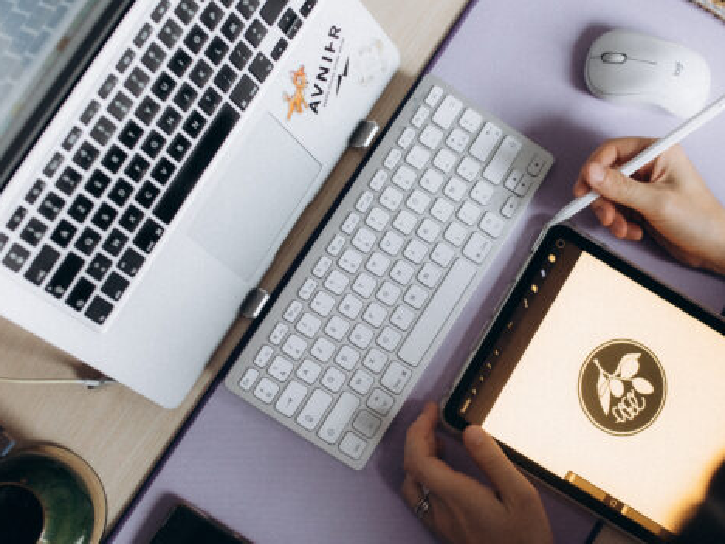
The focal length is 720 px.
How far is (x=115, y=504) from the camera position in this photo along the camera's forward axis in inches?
25.8

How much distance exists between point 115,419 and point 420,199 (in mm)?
345

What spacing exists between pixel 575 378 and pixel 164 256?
14.0 inches

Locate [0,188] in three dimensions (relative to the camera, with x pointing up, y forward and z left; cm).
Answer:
(5, 46, 22)

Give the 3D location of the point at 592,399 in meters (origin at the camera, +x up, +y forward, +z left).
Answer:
(-0.11, 0.61, -0.20)

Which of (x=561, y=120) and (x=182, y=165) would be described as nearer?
(x=182, y=165)

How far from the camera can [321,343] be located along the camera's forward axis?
65 centimetres

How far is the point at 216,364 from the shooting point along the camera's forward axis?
67 cm

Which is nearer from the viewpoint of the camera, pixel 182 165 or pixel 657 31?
pixel 182 165

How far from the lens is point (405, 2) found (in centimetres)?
74

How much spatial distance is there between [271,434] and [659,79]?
0.49m

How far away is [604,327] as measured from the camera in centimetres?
62

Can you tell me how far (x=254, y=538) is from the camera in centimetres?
64

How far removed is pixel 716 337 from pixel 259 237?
0.42 m

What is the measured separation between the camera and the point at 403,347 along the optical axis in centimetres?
65

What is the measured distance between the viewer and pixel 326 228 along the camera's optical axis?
26.4 inches

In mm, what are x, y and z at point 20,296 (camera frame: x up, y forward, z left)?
(-17, 476, 215)

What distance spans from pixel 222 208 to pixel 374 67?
21 centimetres

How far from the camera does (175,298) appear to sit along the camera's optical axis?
587mm

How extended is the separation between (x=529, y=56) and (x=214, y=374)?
44cm

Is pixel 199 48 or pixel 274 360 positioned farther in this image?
pixel 274 360
